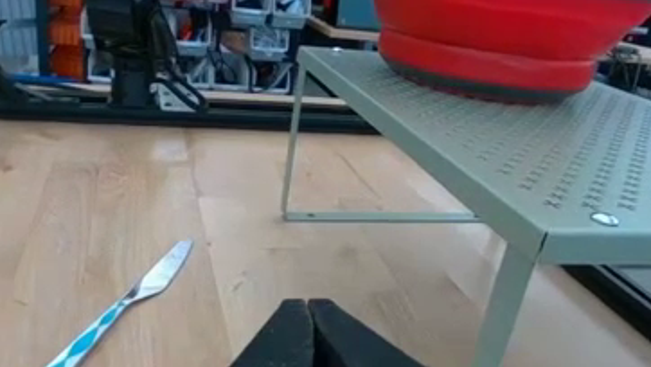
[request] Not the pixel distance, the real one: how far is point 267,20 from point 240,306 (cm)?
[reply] 212.3
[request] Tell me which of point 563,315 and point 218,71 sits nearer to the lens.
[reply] point 563,315
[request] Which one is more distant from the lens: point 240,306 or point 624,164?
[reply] point 240,306
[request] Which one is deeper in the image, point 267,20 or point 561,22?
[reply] point 267,20
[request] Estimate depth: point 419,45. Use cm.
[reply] 37.5
